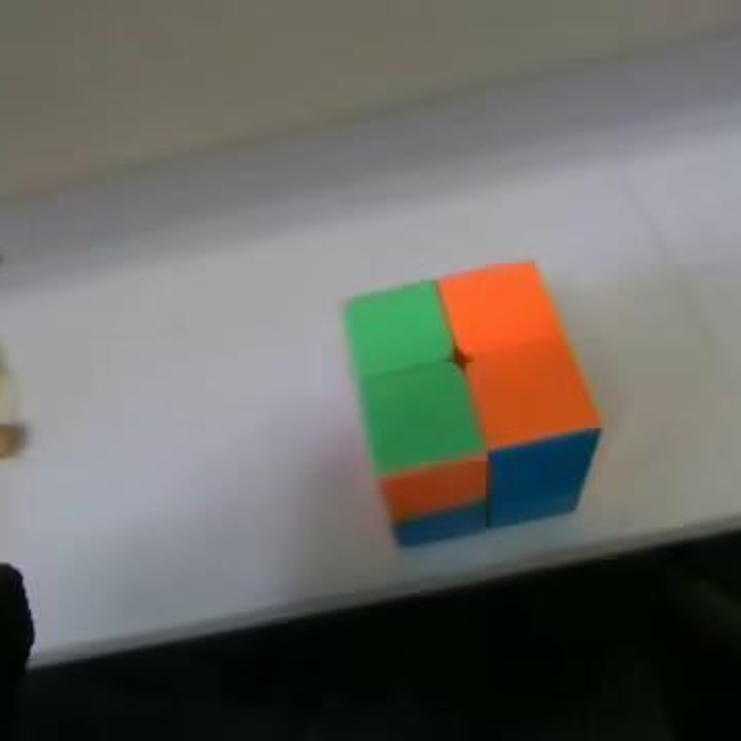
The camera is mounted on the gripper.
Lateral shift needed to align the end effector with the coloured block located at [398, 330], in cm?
1.0 centimeters right.
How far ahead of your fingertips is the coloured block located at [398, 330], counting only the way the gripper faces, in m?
0.083 meters.
